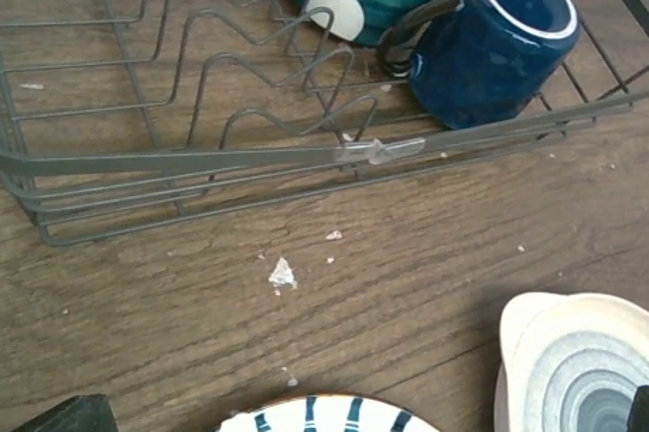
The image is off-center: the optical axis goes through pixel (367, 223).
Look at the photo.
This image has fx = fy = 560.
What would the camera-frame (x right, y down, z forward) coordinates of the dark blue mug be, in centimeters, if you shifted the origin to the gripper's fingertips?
(8.0, -14.8, 22.7)

